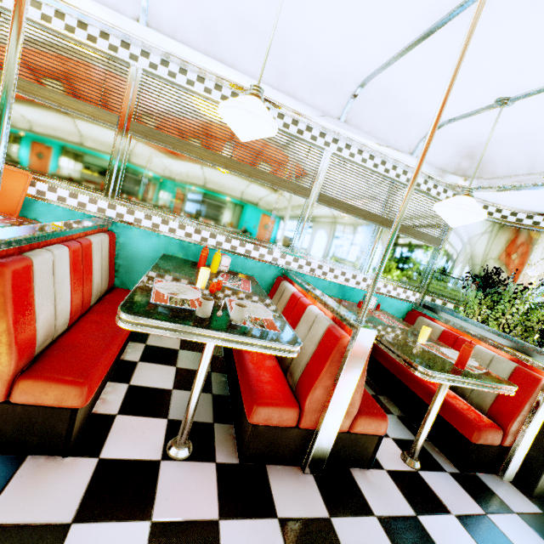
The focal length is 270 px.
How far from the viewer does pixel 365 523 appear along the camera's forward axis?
1.64 metres

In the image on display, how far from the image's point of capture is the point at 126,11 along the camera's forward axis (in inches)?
89.4

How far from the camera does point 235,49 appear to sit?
2488 mm

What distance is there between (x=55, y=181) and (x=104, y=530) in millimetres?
2689

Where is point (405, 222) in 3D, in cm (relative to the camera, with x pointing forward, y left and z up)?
(354, -173, 65)

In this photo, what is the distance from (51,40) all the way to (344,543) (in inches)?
166

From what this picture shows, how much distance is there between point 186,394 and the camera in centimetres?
224

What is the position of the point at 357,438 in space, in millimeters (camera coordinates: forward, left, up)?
(1967, -618, -1202)

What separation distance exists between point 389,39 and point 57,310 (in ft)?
9.84

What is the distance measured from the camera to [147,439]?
1733mm

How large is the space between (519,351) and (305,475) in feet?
7.91

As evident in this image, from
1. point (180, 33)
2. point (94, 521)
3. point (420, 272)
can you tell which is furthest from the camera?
point (420, 272)

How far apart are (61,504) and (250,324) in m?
1.21

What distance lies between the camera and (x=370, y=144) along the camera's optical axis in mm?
3020

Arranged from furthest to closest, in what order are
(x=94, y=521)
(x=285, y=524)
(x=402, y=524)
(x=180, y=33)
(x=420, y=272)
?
(x=420, y=272)
(x=180, y=33)
(x=402, y=524)
(x=285, y=524)
(x=94, y=521)

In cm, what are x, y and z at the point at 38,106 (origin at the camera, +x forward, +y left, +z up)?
(238, 204, 145)

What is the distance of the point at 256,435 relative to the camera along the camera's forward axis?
5.75 ft

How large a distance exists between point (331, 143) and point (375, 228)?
117 cm

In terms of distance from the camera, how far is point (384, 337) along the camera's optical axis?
2350 millimetres

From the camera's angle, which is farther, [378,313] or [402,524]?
[378,313]

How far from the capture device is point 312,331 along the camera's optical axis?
2.06 metres

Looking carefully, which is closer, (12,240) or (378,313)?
(12,240)
